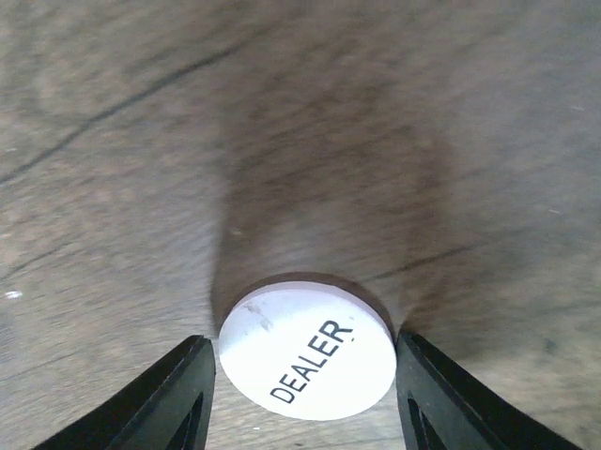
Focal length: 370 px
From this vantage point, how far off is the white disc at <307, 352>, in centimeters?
9.3 cm
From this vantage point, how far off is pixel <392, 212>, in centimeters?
7.8 cm
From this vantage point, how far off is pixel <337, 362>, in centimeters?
9.3 cm
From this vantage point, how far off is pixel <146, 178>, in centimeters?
8.3 cm
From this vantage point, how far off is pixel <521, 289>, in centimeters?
8.2 cm
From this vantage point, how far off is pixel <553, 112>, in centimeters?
6.5 cm
